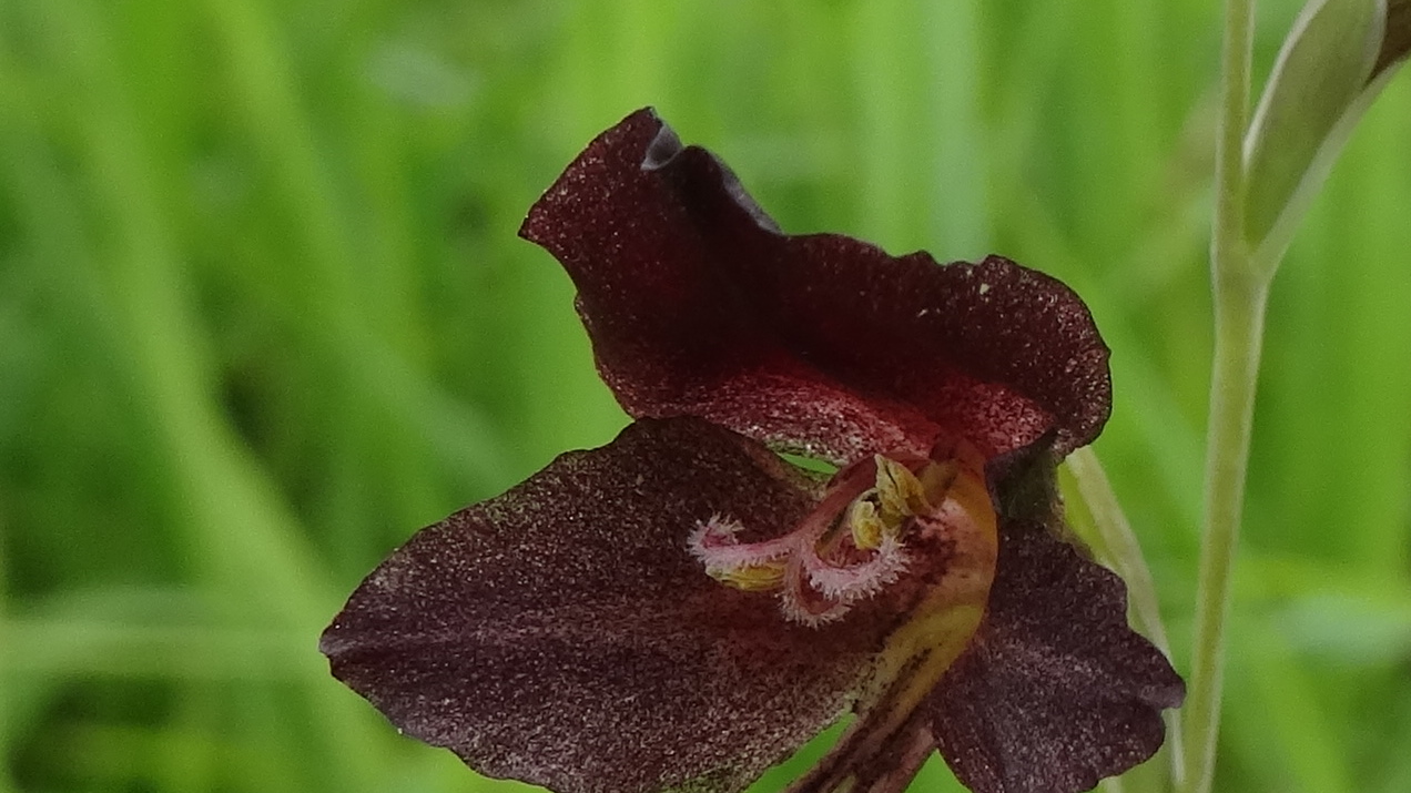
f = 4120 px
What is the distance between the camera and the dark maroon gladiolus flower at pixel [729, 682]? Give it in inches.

Approximately 7.3 inches.

